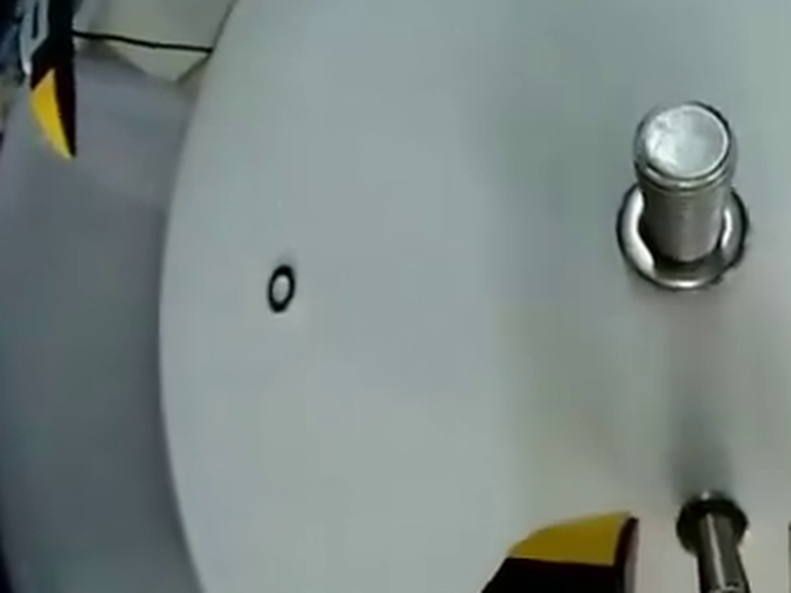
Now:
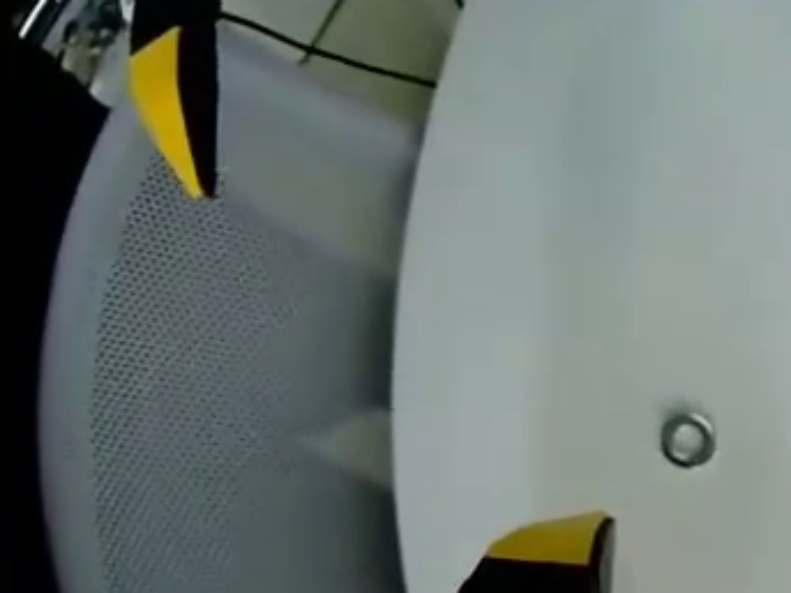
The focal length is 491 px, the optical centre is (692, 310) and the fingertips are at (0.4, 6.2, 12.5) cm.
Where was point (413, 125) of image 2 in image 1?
[197, 89]
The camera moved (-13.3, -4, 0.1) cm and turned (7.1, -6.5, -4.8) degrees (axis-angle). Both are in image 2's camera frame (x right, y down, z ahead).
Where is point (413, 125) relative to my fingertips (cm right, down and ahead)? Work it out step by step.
Same point in image 1: (197, 89)
Lens distortion: too large to triangulate
Estimated depth ≈ 21.5 cm
Right of the camera ≈ -14.6 cm
Down from the camera ≈ -9.7 cm
From the fingertips = (right, down, depth) - fingertips = (-14.6, -9.7, 21.5) - (0.4, 6.2, 12.5) = (-15.0, -15.9, 9.0) cm
Between the fingers? no
